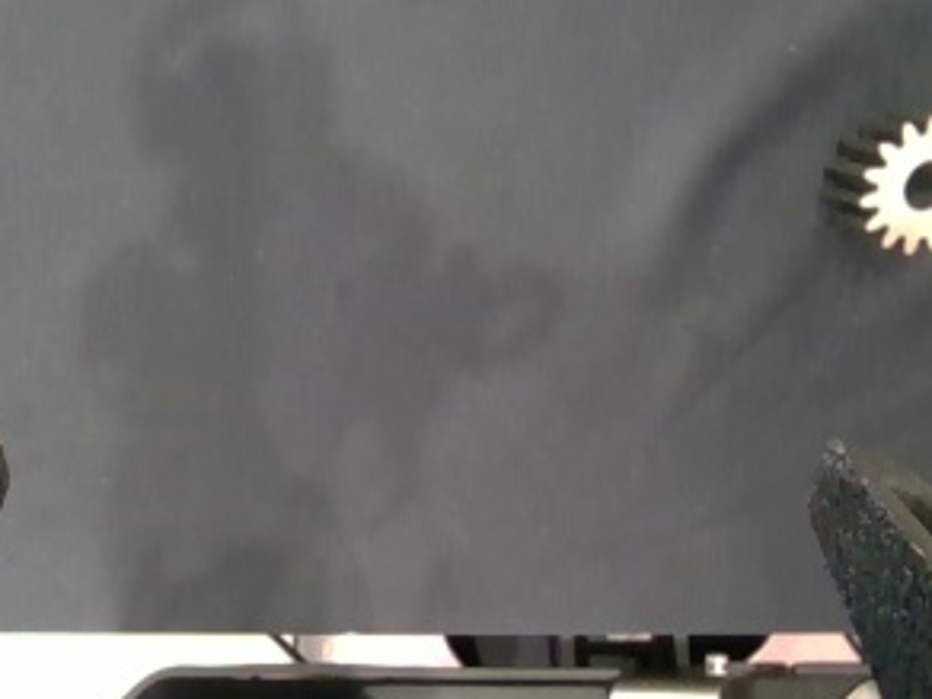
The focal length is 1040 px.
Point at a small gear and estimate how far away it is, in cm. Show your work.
Position in the image: (908, 177)
Opposite edges: (901, 121), (923, 244)
Size in pixels = √((923 - 901)² + (244 - 121)²) = 125 px
Real size ≈ 3.9 cm
Depth = focal length × real size / size in pixels = 1040 × 3.9 / 125 = 32.4 cm
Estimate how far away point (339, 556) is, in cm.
38.7
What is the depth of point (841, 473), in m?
0.117
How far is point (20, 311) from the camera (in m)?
0.345
